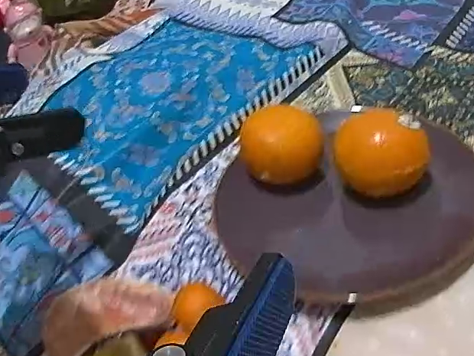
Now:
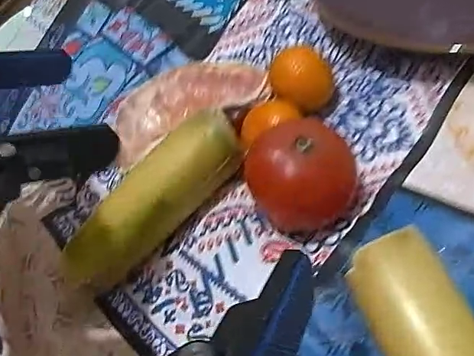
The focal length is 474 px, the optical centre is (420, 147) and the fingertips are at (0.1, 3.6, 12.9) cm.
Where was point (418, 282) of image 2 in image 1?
out of view
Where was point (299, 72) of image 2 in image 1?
[198, 306]
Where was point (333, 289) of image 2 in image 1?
out of view
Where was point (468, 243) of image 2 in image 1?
out of view
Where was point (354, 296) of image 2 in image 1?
out of view
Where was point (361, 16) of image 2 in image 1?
[254, 251]
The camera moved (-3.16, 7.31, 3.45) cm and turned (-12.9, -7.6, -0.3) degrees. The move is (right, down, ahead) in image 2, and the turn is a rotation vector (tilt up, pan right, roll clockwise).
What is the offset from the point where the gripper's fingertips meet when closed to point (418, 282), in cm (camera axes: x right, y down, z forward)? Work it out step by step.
Match in image 1: out of view, so can't triangulate
Depth by eye: about 16.0 cm
Right of the camera = (x - centre x) * depth / focal length = (418 - 420) * 16.0 / 474 = -0.1 cm
Down from the camera = (y - centre y) * depth / focal length = (282 - 147) * 16.0 / 474 = 4.6 cm
Offset = (right, down, depth) - fingertips = (-0.1, 4.6, 16.0) - (0.1, 3.6, 12.9) = (-0.2, 1.0, 3.1) cm
Between the fingers? no
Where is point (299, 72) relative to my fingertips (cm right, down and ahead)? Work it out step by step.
Match in image 1: (198, 306)
Lens distortion: too large to triangulate
Depth by eye: about 23.1 cm
Right of the camera: about -6.1 cm
Down from the camera: about -3.8 cm
Offset = (right, down, depth) - fingertips = (-6.1, -3.8, 23.1) - (0.1, 3.6, 12.9) = (-6.2, -7.4, 10.2) cm
Between the fingers? no
